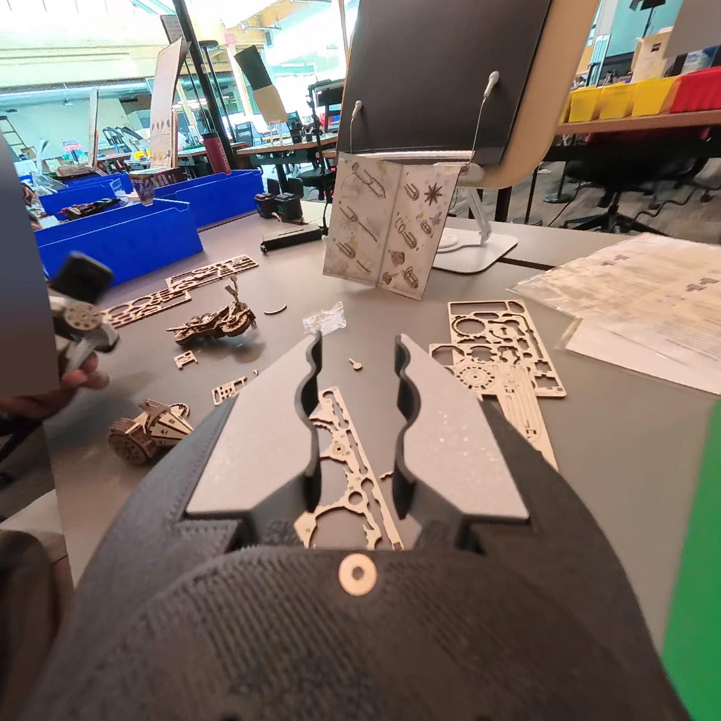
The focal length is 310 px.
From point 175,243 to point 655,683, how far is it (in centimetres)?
83.9

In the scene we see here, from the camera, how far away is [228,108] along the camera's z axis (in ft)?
15.907

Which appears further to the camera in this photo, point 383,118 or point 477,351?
point 383,118

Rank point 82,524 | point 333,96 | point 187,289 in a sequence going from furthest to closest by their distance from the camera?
1. point 333,96
2. point 187,289
3. point 82,524

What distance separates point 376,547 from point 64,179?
2995 mm

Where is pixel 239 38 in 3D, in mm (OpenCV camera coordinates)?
(-1921, -5111, 4922)

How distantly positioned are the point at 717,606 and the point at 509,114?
0.433 metres

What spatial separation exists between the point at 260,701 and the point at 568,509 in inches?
2.45

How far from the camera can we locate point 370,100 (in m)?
0.455

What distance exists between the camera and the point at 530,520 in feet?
0.203

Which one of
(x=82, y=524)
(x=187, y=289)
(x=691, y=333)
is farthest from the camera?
(x=187, y=289)

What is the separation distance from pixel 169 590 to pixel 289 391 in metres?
0.055

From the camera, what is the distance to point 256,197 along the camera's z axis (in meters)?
0.884

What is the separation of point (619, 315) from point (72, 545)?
53.9 cm

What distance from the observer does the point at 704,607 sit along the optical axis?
0.153 m

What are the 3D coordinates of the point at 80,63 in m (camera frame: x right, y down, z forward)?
(-3.943, -4.179, 4.350)

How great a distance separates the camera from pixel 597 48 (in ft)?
9.882

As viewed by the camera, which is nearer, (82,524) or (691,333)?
(82,524)

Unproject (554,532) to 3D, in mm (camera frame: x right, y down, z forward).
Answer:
(38, 34, 59)

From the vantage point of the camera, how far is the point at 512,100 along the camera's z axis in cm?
33.4

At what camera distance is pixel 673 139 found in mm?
1226

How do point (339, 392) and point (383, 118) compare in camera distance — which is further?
point (383, 118)

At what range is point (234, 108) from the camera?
192.48 inches
